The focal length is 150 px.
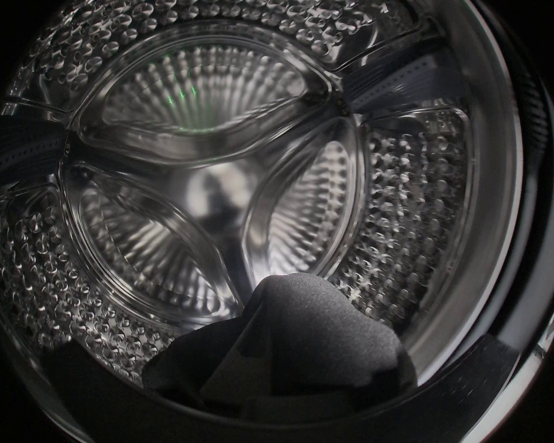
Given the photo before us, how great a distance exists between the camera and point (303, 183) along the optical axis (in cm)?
22.5

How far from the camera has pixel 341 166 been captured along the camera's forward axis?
0.811 ft

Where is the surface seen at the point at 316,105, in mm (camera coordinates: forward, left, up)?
(190, -62, 179)

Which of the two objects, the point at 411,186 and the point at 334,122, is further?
the point at 334,122

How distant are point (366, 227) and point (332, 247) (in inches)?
3.11

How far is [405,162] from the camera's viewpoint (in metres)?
0.163

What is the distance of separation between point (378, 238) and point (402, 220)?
51 mm

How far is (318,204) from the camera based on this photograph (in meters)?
0.259

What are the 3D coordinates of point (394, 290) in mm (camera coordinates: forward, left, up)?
(170, -170, -100)

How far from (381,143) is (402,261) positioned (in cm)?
18.4

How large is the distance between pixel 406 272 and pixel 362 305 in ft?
0.281

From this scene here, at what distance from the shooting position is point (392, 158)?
0.596 ft

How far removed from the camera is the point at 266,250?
0.728 feet

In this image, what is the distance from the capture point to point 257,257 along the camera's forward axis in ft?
0.709

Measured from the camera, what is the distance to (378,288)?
0.625 ft

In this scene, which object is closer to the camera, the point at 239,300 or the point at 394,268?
the point at 394,268

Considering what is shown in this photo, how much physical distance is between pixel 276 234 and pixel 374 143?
22.1 cm

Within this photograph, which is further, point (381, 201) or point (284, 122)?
point (381, 201)

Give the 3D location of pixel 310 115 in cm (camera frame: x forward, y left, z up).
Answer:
(19.0, -5.1, 15.7)

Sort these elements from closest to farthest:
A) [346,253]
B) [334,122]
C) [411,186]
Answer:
[411,186] < [334,122] < [346,253]

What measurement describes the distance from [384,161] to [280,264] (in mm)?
239

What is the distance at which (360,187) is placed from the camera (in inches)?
10.20

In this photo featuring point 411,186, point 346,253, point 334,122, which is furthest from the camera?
point 346,253
